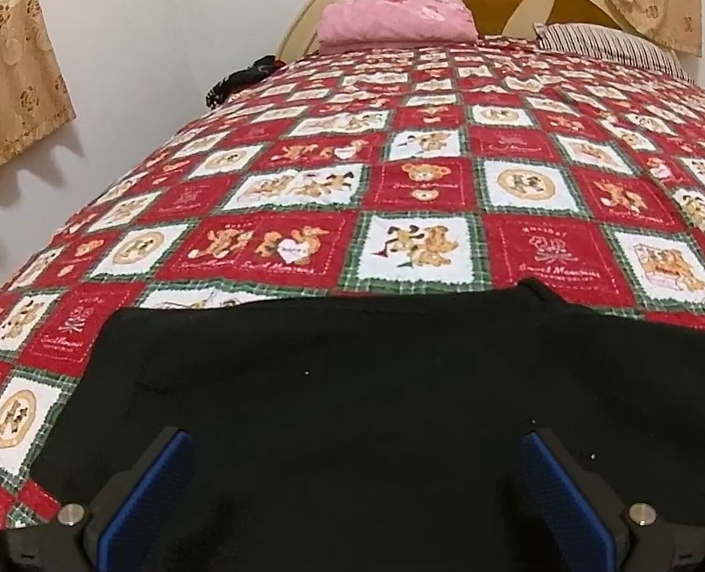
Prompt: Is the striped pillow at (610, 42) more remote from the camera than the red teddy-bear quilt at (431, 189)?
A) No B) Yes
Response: B

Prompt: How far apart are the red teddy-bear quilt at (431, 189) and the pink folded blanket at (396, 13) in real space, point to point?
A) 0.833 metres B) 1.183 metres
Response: B

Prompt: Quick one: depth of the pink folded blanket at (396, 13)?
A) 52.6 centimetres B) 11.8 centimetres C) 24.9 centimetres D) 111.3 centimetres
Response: D

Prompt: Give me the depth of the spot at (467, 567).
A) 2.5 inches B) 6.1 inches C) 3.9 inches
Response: C

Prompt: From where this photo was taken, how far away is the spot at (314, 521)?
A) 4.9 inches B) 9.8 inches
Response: A

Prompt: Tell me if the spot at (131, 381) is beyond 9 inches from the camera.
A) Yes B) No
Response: B

